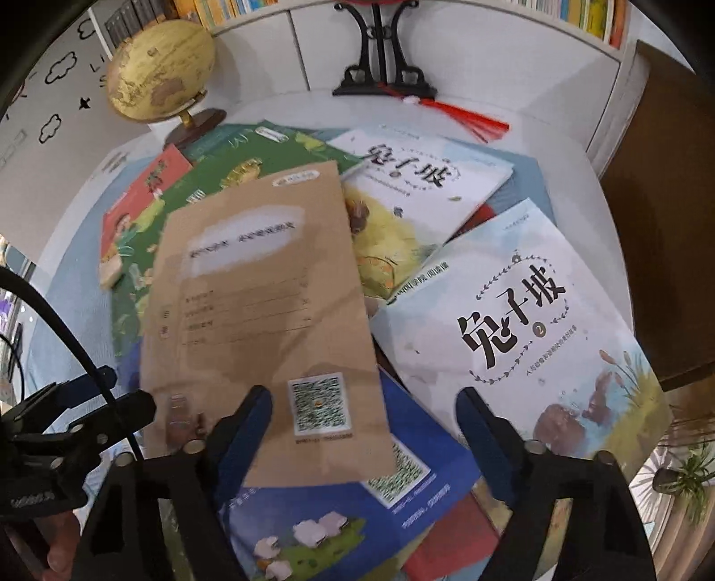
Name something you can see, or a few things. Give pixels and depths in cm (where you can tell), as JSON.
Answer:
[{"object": "black stand", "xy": [384, 67]}, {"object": "globe", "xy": [166, 72]}, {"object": "red tassel", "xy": [469, 119], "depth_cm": 26.4}, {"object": "plant", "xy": [688, 474]}, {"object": "dark blue book", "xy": [402, 447], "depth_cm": 12.7}]

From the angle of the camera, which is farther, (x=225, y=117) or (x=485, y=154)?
(x=225, y=117)

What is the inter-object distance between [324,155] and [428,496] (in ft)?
0.885

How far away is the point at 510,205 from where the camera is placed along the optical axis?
18.5 centimetres

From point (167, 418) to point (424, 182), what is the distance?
25.4 cm

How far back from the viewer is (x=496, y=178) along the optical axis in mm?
191

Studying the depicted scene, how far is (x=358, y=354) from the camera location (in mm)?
146

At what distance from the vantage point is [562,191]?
20.6 cm

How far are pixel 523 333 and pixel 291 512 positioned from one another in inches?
6.56

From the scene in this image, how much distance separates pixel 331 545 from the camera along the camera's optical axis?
10.8cm

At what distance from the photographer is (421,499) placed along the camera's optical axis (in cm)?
11.5

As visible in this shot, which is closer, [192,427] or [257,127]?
[192,427]

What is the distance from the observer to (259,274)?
0.172 m

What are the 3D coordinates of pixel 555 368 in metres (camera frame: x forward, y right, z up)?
(0.131, 0.117, -0.032)

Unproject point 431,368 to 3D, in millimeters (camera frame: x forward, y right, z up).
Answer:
(142, 38, -29)

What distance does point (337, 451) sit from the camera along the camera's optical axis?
12.8 cm

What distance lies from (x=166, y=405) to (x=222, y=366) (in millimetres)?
55

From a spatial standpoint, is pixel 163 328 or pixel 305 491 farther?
pixel 163 328
